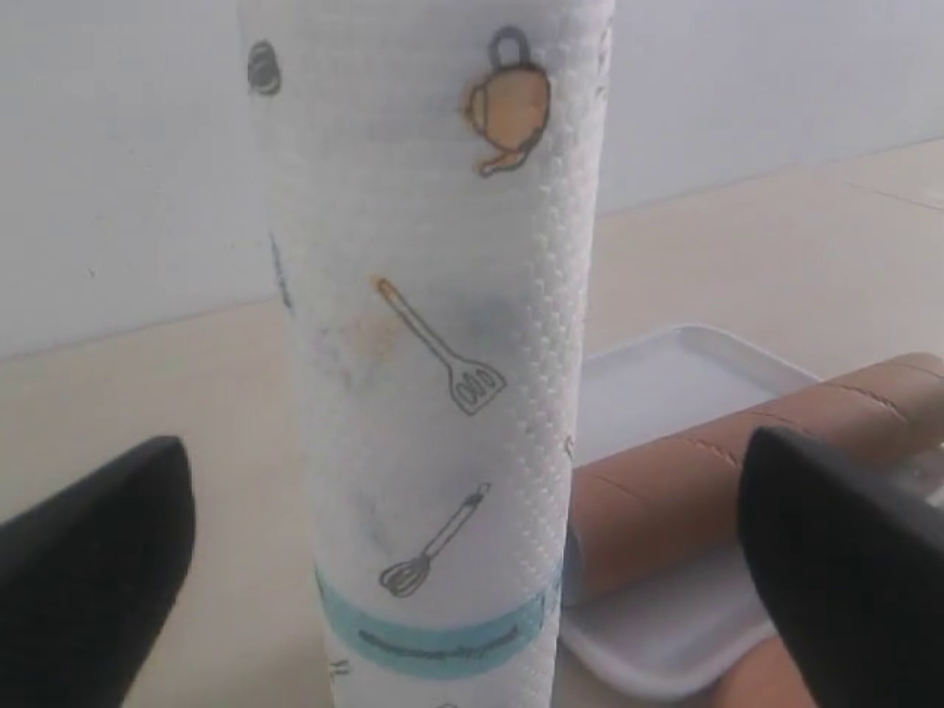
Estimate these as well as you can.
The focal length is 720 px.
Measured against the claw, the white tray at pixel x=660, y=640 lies right.
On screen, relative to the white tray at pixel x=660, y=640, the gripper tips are higher.
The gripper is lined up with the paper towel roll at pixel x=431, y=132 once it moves 0.9 cm left and 5.7 cm up.
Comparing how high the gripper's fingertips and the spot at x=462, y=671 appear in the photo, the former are higher.
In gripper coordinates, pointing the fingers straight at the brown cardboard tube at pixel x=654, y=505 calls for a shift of 7.3 cm right and 10.0 cm down.
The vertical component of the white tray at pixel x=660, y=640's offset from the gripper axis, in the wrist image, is 14.6 cm down.
